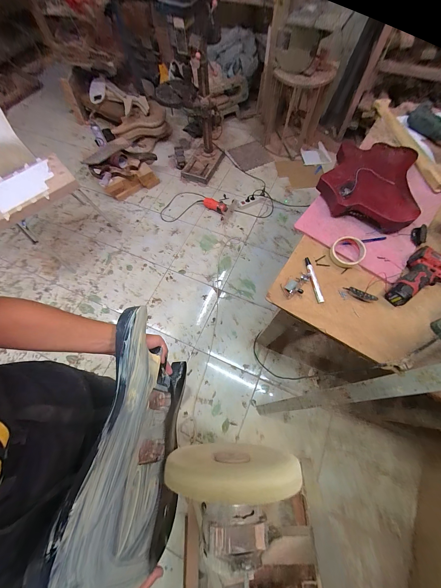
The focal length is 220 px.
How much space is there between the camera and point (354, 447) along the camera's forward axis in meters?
1.049

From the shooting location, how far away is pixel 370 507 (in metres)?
0.935

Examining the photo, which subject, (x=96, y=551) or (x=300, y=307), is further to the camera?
(x=300, y=307)

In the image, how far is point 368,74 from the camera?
4.798 ft

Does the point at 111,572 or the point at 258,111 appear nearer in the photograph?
the point at 111,572

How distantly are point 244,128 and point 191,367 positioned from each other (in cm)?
210.9

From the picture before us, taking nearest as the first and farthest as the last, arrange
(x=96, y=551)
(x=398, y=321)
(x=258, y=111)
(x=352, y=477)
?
(x=96, y=551) < (x=398, y=321) < (x=352, y=477) < (x=258, y=111)

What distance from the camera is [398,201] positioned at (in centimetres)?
64.3

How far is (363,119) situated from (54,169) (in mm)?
2113

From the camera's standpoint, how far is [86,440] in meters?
0.411

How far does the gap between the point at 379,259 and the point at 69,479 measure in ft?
2.851

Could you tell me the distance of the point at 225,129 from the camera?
6.519ft

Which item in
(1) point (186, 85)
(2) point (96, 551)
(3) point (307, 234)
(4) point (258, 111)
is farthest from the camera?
(4) point (258, 111)

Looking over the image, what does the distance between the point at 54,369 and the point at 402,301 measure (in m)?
0.833

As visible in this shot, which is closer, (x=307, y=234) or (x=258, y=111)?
(x=307, y=234)

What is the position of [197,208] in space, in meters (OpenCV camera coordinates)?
(-0.171, -0.647, 1.651)

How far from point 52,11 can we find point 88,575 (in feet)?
8.670

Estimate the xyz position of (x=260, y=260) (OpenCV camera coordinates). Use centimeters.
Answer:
(27.3, -22.8, 148.1)

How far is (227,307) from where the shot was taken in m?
1.362

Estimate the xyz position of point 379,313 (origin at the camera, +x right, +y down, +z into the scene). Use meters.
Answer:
(0.431, 0.053, 0.591)

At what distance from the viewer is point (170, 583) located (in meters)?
0.872

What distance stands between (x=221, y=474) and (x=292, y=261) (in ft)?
1.773

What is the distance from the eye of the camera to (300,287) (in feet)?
2.028
